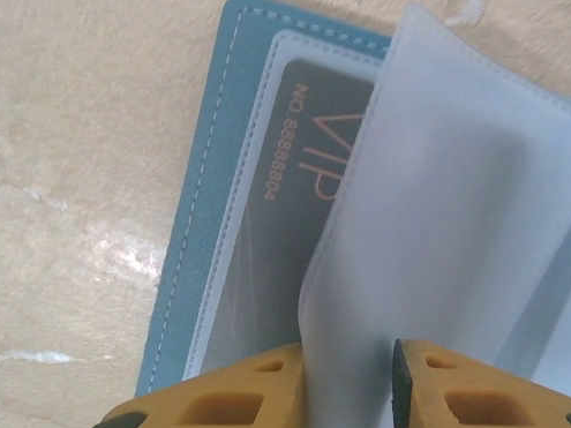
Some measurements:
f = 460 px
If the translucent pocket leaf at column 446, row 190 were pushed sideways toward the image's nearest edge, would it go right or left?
Right
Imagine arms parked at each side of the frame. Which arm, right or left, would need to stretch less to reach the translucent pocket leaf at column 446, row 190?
Right
